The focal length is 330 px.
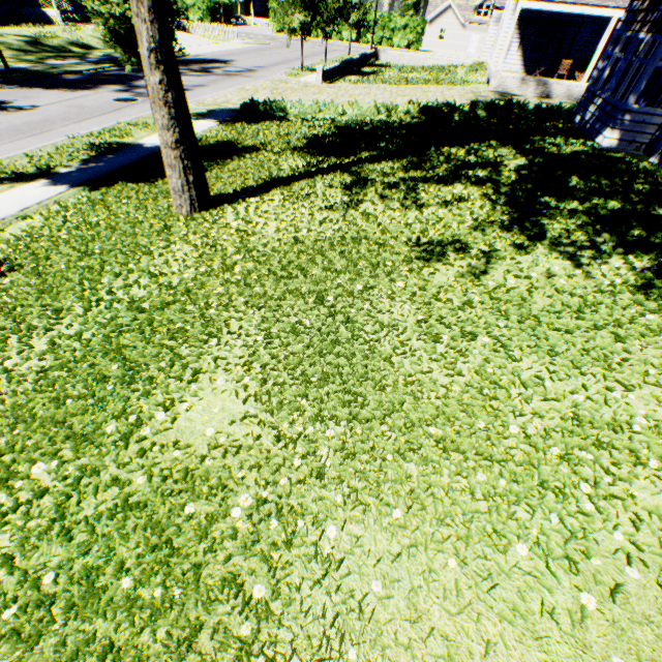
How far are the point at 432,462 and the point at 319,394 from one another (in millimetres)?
1300

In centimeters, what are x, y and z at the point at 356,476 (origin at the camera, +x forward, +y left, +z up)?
(298, -23, -131)

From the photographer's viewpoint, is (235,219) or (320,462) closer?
(320,462)

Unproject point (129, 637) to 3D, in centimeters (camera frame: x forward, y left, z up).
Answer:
(221, 135, -205)

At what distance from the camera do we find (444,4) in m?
49.0

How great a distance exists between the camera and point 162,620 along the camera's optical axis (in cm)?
231

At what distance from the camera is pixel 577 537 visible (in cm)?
261

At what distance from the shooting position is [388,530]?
8.73 ft

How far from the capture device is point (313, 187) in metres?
8.02

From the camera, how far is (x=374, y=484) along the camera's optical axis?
9.61 feet

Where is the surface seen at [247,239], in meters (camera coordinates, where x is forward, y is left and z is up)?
(6.25, 1.57, 1.73)

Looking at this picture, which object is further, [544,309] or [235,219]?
[235,219]

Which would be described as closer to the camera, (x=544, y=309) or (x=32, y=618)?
(x=32, y=618)

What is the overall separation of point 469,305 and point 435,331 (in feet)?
2.42

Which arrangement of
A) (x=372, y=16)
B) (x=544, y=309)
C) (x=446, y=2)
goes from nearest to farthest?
(x=544, y=309) → (x=372, y=16) → (x=446, y=2)

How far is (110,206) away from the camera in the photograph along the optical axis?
7.86 metres

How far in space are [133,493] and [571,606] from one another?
351 centimetres

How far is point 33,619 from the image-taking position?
7.55 feet

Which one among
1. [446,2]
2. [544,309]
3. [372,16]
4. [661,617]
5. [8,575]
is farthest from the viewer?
[446,2]

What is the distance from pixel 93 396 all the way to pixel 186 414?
3.71ft

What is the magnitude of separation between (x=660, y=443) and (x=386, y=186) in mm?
6737

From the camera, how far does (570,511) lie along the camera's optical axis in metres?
2.70

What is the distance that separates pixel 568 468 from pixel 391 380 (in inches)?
69.4
